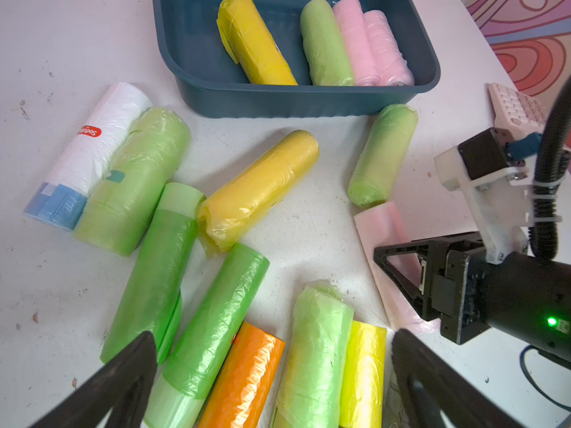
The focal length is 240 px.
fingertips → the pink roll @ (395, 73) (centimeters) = 38
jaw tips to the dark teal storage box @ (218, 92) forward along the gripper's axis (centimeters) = 20
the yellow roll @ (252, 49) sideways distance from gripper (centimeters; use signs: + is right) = -2
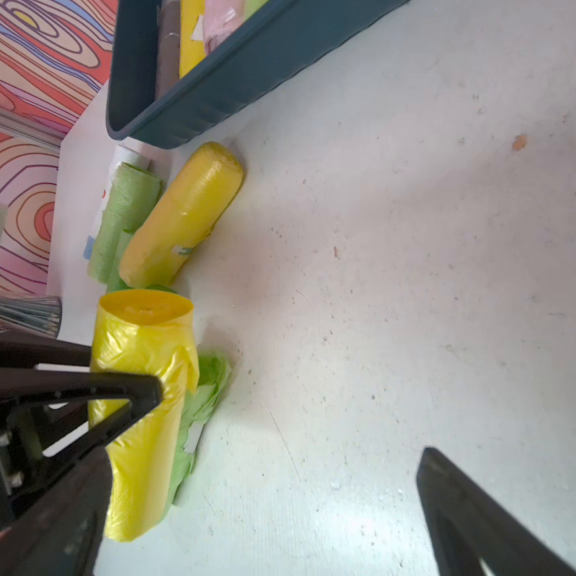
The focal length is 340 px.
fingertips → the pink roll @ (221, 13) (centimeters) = 31
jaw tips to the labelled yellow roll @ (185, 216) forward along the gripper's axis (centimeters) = 23
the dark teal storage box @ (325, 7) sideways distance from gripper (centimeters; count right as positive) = +4
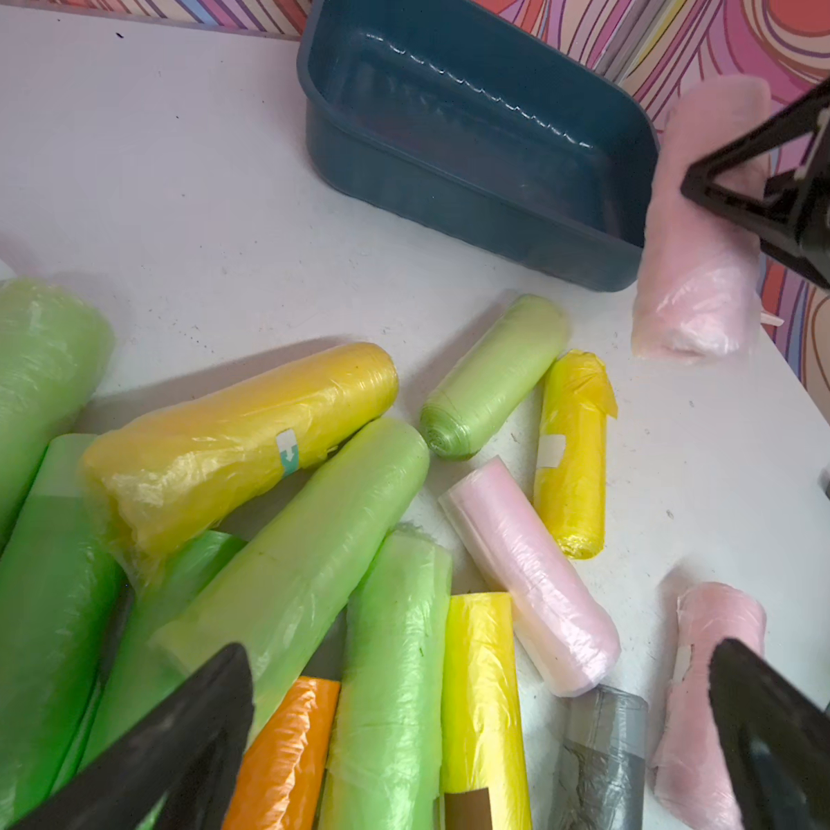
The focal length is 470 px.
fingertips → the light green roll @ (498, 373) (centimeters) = 24
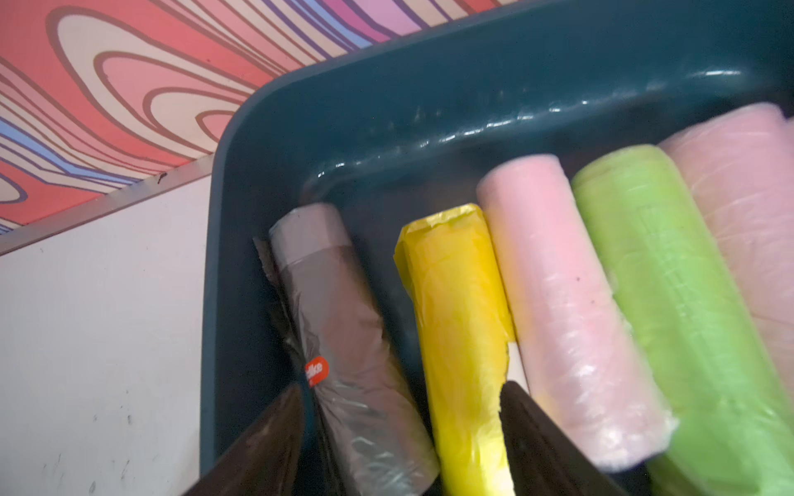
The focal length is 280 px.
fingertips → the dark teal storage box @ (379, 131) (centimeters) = 16
